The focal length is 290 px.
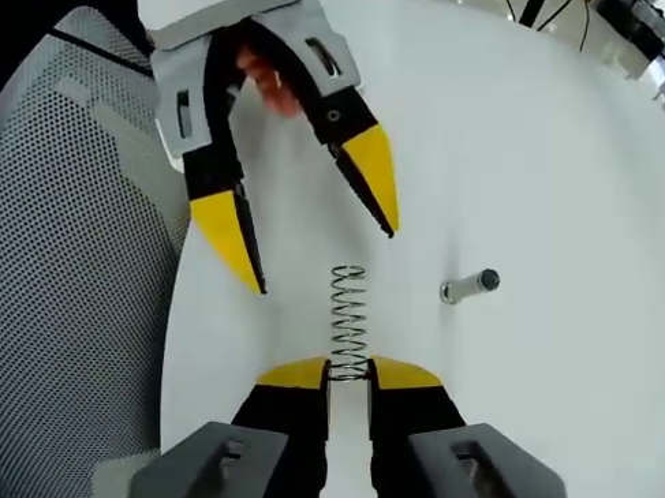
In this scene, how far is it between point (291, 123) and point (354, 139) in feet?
0.417

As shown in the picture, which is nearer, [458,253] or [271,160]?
[458,253]

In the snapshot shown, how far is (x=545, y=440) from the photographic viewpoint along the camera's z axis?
14.4 centimetres

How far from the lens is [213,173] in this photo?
0.112 metres

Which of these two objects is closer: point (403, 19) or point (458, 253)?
point (458, 253)

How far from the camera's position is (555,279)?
0.587ft

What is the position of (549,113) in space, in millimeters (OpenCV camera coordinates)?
(235, -143, 222)

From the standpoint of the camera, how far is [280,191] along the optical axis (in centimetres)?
20.6

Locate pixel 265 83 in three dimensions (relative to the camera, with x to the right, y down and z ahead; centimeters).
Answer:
(-4.6, -11.1, 16.9)

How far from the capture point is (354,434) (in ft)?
0.525

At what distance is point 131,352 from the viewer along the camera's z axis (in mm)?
181

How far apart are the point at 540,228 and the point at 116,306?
336mm

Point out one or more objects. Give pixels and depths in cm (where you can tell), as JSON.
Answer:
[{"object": "grey mesh chair", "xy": [55, 227]}, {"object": "spring", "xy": [348, 314]}, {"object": "pin", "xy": [471, 281], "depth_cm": 13.7}]

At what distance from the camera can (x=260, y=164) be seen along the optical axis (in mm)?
213

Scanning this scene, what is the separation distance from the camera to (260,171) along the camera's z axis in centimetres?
21.2

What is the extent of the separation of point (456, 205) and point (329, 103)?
12.8 cm

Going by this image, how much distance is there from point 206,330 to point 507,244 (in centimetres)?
22.6

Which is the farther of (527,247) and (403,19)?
(403,19)
